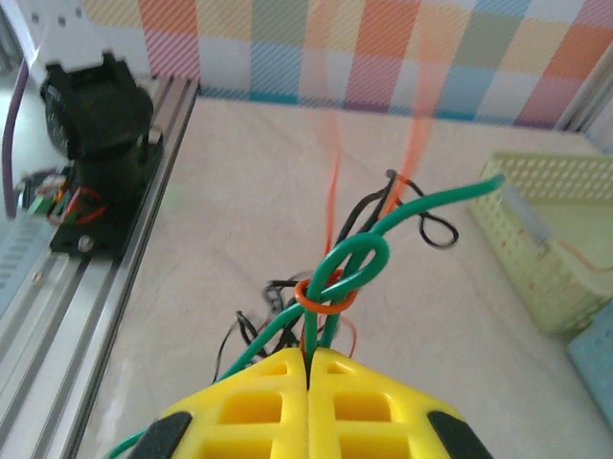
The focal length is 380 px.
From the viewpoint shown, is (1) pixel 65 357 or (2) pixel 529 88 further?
(2) pixel 529 88

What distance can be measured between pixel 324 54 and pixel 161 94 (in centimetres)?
28.0

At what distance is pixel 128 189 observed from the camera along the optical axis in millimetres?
410

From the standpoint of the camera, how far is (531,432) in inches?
11.95

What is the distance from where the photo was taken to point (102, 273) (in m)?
0.362

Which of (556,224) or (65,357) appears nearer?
(65,357)

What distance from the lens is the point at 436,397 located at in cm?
31.5

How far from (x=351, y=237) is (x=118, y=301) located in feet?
1.058

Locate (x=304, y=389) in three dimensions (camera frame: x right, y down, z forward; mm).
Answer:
(0, 30, 72)

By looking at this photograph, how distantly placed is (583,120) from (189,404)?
2.942ft

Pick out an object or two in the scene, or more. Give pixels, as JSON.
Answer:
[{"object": "cables", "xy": [356, 256]}]

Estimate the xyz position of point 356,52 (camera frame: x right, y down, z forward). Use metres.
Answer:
(0.093, -0.304, 0.637)

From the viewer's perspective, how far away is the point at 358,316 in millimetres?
361

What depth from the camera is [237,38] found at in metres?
0.615

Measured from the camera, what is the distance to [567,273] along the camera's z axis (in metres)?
0.330

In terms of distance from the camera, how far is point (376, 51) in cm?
63.7

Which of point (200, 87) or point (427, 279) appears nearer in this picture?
point (427, 279)

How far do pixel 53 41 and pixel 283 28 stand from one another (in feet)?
1.269
